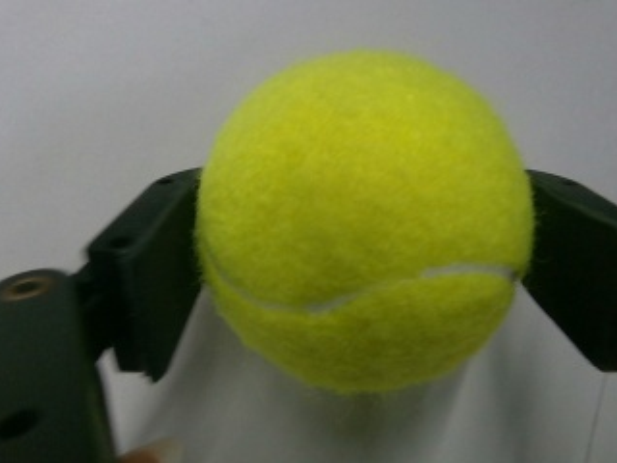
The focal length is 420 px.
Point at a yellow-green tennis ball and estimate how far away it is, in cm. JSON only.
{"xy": [365, 201], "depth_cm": 5.7}
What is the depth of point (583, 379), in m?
0.114
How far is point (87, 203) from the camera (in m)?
0.118
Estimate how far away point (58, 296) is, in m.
0.066
